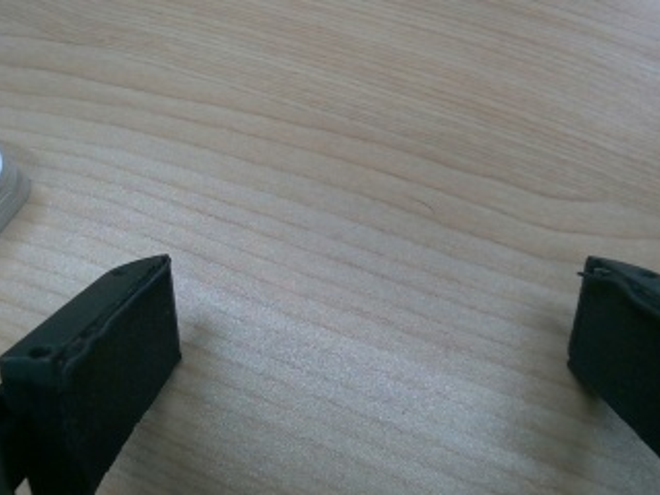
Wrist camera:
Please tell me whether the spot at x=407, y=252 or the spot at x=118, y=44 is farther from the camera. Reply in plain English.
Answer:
Between the spot at x=407, y=252 and the spot at x=118, y=44, the one lying at greater depth is the spot at x=118, y=44.
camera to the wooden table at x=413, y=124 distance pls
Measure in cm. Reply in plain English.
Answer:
The distance between the lens and the wooden table at x=413, y=124 is 12.9 cm.
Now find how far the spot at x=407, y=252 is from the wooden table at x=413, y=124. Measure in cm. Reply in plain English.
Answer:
The straight-line distance between the wooden table at x=413, y=124 and the spot at x=407, y=252 is 4.1 cm.
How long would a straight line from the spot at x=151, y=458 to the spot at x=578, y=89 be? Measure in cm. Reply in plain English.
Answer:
Going straight from the spot at x=151, y=458 to the spot at x=578, y=89 covers 15.0 cm.
